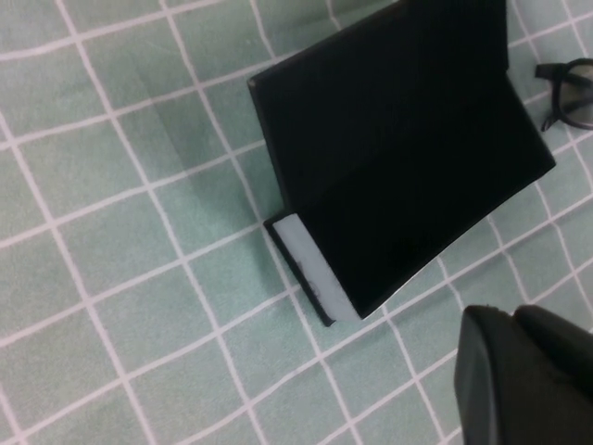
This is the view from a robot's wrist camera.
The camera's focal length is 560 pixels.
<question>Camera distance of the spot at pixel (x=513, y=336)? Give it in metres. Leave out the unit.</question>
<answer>0.094</answer>
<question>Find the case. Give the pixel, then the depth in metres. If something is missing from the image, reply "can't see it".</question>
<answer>(x=408, y=158), 0.292 meters</answer>
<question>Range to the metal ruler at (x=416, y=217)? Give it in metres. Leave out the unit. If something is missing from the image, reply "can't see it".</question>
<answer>can't see it</answer>
